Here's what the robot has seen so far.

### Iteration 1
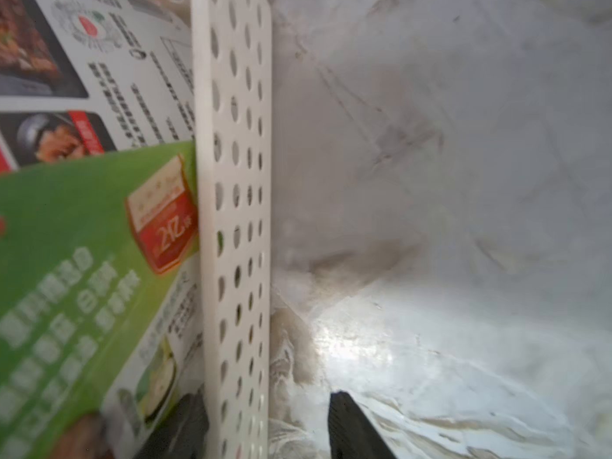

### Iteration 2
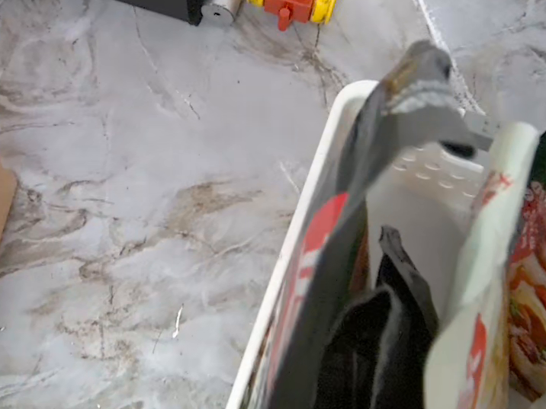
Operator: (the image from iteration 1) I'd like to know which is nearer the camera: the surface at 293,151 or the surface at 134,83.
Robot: Should be the surface at 134,83.
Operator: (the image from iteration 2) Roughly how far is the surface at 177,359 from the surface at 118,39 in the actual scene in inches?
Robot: Straight line: 8.4 inches.
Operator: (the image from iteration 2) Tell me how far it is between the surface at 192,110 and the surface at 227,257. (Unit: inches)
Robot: Looks like 3.9 inches.
